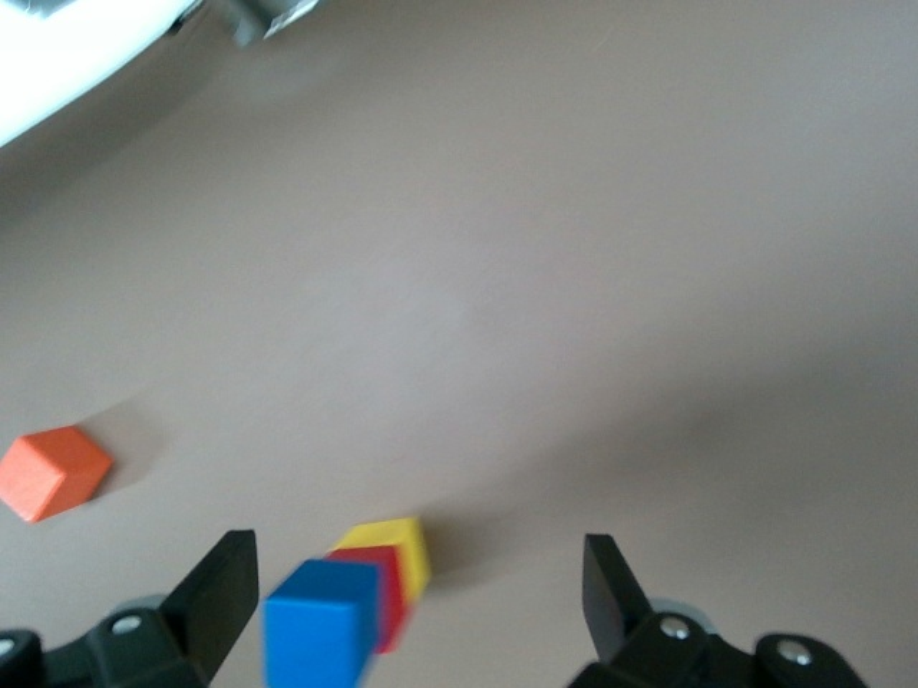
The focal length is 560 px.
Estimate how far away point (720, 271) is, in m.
0.383
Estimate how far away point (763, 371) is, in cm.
38.2
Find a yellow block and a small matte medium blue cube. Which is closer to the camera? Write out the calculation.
Yellow block: at (399, 533), depth ≈ 39.4 cm
Small matte medium blue cube: at (320, 615), depth ≈ 27.4 cm
Comparison: 27.4 < 39.4
Closer to the camera: small matte medium blue cube
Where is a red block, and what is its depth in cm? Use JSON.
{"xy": [393, 615], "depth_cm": 33.5}
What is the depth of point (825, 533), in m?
0.381
